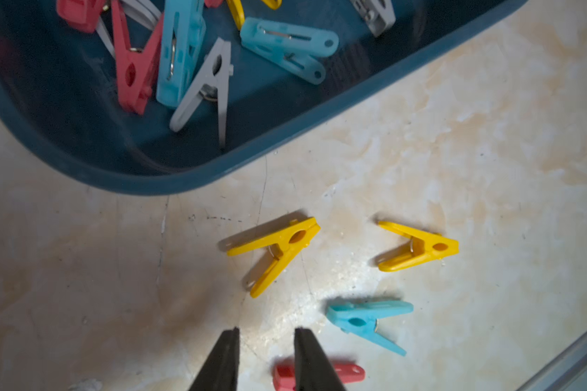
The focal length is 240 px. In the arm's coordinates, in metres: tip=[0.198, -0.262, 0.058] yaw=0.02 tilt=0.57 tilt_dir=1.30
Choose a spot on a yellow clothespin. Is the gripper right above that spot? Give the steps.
Yellow clothespin: at (288, 240)
Going straight down, the gripper lands at: (250, 302)
Error right in the image ≈ 0.021 m
Error up in the image ≈ 0.036 m
Image right, in the arm's axes = (cos(yaw), sin(yaw)) = (cos(0.02), sin(0.02)) = (1.000, 0.020)
Image up, in the arm's axes = (-sin(yaw), cos(yaw)) = (-0.020, 1.000)
Move = error right × image right + error up × image up = 0.021 × (1.000, 0.020) + 0.036 × (-0.020, 1.000) = (0.020, 0.036) m
Goal = tip + move = (0.198, -0.262) + (0.020, 0.036) = (0.218, -0.226) m
Length of the move = √(0.020² + 0.036²) = 0.041 m
Lined up (within 0.02 m)? 0.041 ≥ 0.02, so no
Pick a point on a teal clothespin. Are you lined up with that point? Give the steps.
Teal clothespin: at (288, 44)
Going straight down, the gripper lands at: (250, 302)
Error right in the image ≈ 0.018 m
Error up in the image ≈ 0.138 m
Image right, in the arm's axes = (cos(yaw), sin(yaw)) = (cos(0.02), sin(0.02)) = (1.000, 0.020)
Image up, in the arm's axes = (-sin(yaw), cos(yaw)) = (-0.020, 1.000)
Move = error right × image right + error up × image up = 0.018 × (1.000, 0.020) + 0.138 × (-0.020, 1.000) = (0.015, 0.138) m
Goal = tip + move = (0.198, -0.262) + (0.015, 0.138) = (0.213, -0.124) m
Length of the move = √(0.015² + 0.138²) = 0.139 m
Lined up (within 0.02 m)? 0.139 ≥ 0.02, so no
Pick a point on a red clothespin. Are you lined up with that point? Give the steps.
Red clothespin: at (136, 63)
Going straight down, the gripper lands at: (250, 302)
Error right in the image ≈ -0.063 m
Error up in the image ≈ 0.123 m
Image right, in the arm's axes = (cos(yaw), sin(yaw)) = (cos(0.02), sin(0.02)) = (1.000, 0.020)
Image up, in the arm's axes = (-sin(yaw), cos(yaw)) = (-0.020, 1.000)
Move = error right × image right + error up × image up = -0.063 × (1.000, 0.020) + 0.123 × (-0.020, 1.000) = (-0.065, 0.122) m
Goal = tip + move = (0.198, -0.262) + (-0.065, 0.122) = (0.133, -0.140) m
Length of the move = √((-0.065)² + 0.122²) = 0.138 m
Lined up (within 0.02 m)? 0.138 ≥ 0.02, so no
